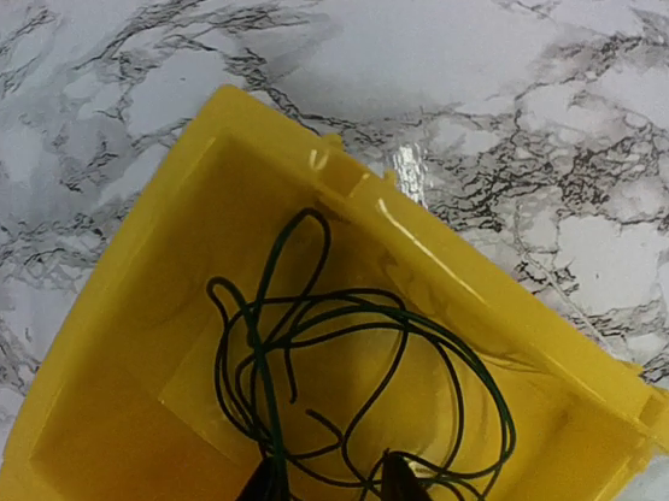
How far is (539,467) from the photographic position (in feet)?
0.444

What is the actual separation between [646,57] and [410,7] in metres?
0.128

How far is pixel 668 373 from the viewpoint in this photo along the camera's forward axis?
0.139m

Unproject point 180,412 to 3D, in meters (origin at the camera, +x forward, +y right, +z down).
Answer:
(0.151, -0.064, 0.067)

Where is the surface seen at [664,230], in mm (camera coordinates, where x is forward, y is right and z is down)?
(145, 152, -11)

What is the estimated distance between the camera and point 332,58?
6.39 inches

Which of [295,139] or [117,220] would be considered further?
[117,220]

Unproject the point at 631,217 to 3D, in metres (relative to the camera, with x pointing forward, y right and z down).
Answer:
(0.147, 0.131, -0.016)

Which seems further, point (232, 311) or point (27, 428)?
point (232, 311)

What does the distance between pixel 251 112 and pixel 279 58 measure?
100 mm

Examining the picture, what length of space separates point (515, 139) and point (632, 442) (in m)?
0.124

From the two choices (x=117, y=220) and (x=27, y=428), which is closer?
(x=27, y=428)

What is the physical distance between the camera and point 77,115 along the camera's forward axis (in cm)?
17.1

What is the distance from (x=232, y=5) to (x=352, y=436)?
20.0cm

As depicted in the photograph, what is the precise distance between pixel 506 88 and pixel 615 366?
5.03 inches

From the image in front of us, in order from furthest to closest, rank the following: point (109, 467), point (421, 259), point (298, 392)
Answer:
point (298, 392) → point (109, 467) → point (421, 259)

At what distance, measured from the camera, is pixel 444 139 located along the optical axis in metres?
0.156

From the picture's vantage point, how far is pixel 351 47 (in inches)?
6.39

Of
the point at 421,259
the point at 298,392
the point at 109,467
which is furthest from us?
the point at 298,392

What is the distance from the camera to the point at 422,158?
6.14 inches

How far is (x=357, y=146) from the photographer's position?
6.23 inches

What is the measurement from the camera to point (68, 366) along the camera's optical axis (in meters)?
0.080

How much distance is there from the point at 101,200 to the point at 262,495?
5.86 inches
